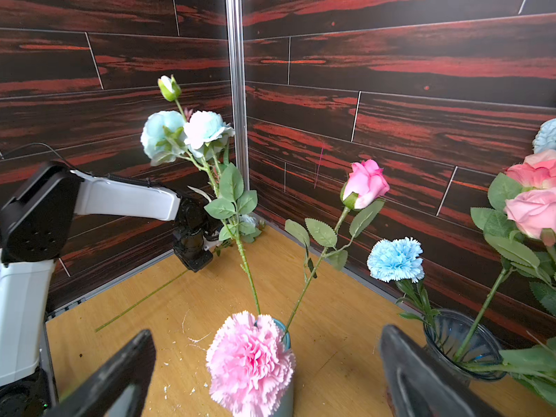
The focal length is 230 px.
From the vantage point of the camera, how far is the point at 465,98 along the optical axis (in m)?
0.44

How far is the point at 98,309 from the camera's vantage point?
616 mm

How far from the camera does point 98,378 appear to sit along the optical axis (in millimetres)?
71

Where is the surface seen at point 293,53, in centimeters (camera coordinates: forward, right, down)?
(64.9, 3.9, -40.2)

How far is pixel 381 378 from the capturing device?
0.51 metres

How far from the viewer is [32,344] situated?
0.35 m

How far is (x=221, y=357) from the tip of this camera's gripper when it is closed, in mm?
128

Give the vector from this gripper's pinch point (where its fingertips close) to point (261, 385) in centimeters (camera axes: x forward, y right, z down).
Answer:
(9.3, -0.8, 8.3)

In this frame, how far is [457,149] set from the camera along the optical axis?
1.571 feet

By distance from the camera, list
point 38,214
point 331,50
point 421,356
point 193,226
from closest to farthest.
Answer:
1. point 421,356
2. point 38,214
3. point 193,226
4. point 331,50

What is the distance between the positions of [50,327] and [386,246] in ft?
2.67

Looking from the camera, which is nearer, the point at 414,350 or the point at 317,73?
the point at 414,350

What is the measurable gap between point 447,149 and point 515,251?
236mm

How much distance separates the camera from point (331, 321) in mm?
618

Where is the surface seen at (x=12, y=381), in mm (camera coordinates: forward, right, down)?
(341, -419, 253)

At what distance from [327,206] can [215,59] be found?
0.58m

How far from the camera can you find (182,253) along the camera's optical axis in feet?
1.96

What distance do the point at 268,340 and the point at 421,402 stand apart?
0.472 feet

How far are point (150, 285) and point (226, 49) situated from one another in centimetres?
75.6

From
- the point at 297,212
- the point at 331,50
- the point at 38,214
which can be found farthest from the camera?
the point at 297,212

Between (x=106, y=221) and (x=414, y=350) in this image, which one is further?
(x=106, y=221)

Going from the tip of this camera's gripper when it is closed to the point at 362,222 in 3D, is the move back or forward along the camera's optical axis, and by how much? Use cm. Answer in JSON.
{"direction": "forward", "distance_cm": 20.8}

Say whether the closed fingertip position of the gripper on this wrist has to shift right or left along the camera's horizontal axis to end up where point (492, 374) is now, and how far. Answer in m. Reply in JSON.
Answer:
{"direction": "right", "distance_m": 0.290}

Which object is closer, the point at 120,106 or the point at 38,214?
the point at 38,214

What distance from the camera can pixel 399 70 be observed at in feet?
1.62

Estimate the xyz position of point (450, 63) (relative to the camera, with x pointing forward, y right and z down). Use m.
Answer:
(0.440, 0.309, -0.243)

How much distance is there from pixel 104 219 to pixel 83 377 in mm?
379
